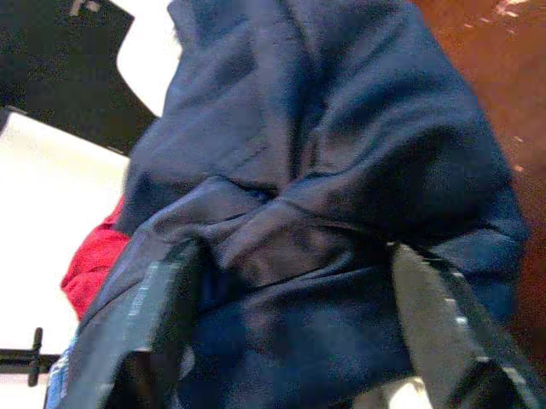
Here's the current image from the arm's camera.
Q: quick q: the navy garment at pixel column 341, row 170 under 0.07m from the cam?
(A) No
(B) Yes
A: A
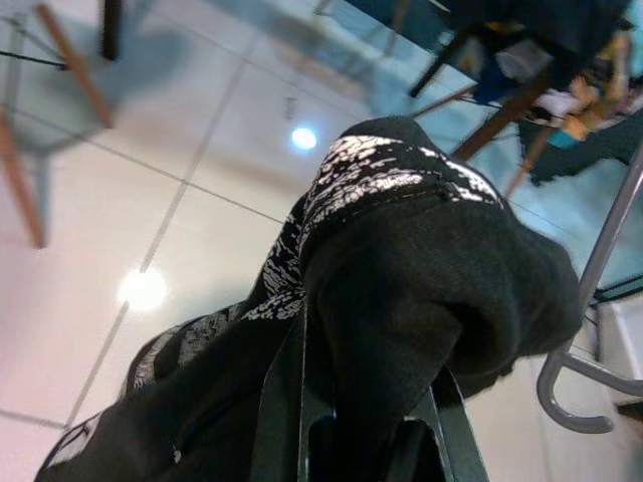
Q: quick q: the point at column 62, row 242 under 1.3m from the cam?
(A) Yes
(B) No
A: A
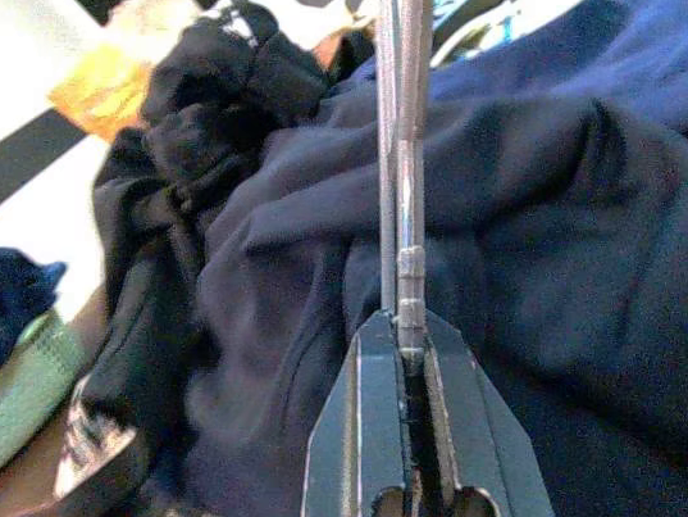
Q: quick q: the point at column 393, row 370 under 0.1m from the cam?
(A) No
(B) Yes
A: B
